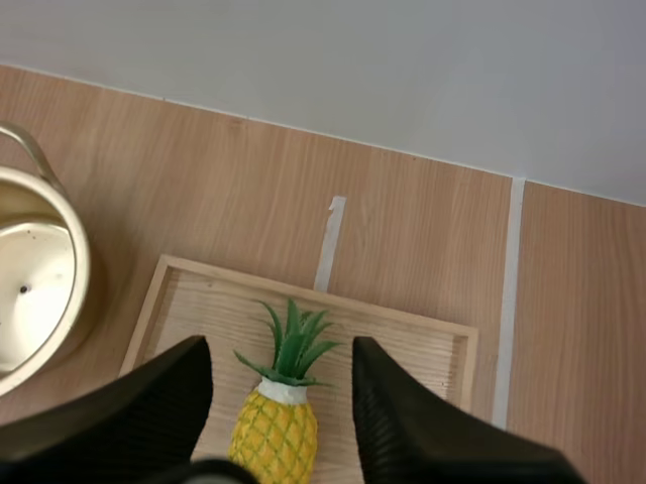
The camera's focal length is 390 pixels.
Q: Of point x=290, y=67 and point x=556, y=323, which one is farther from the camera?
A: Point x=556, y=323
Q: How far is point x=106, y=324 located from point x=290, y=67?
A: 252 millimetres
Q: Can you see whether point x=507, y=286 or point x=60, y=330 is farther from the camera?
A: Point x=507, y=286
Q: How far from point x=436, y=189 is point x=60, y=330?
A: 317 millimetres
